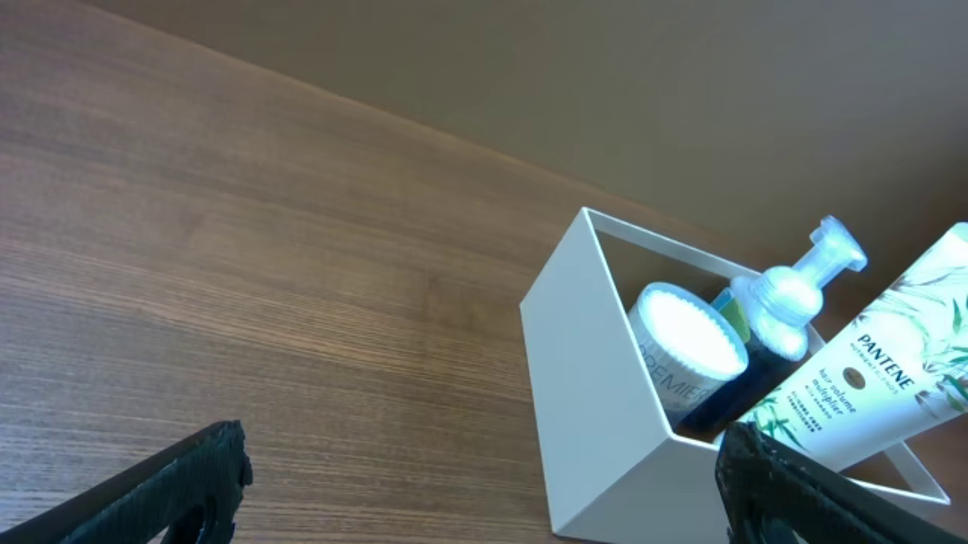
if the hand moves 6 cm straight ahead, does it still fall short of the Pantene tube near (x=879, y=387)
Yes.

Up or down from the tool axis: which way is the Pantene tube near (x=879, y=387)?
Down.

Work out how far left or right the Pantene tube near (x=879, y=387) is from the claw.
Right: 20.9 cm.

